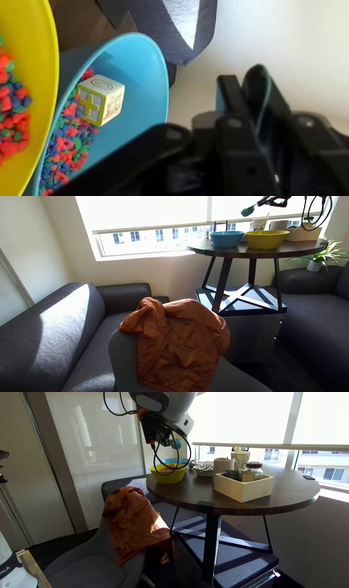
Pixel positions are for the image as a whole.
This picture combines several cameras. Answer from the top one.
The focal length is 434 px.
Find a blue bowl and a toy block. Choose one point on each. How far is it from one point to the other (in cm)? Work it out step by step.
Blue bowl: at (142, 71), depth ≈ 35.4 cm
Toy block: at (104, 99), depth ≈ 35.6 cm
Difference across the image ≈ 3.9 cm
Depth difference = 35.6 - 35.4 = 0.2 cm
Total distance = √(difference across the image² + depth difference²) = √(3.9² + 0.2²) = 3.9 cm
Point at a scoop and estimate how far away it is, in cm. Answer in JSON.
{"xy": [258, 89], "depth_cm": 15.7}
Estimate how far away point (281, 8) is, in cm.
197.2
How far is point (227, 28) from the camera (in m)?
2.155
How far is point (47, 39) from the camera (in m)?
0.241
